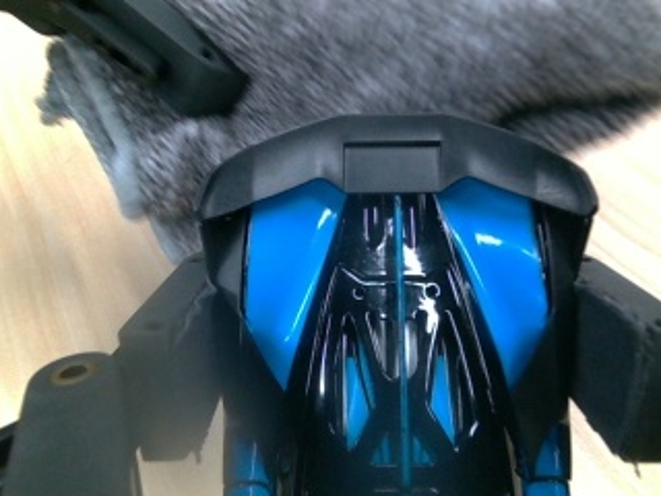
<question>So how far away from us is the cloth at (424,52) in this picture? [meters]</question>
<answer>I'd say 0.096 metres.</answer>
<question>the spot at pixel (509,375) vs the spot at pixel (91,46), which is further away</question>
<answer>The spot at pixel (91,46), it's more distant.</answer>
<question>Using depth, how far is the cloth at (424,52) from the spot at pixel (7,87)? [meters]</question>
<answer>About 0.317 metres.</answer>
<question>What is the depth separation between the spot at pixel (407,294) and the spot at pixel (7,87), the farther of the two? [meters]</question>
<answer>It's 0.227 metres deeper.</answer>
